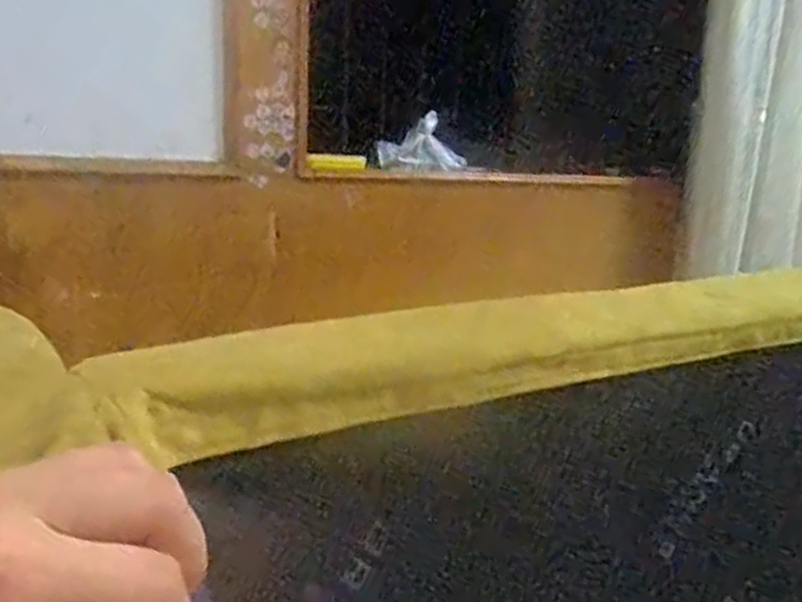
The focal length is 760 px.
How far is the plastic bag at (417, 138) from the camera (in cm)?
139.2
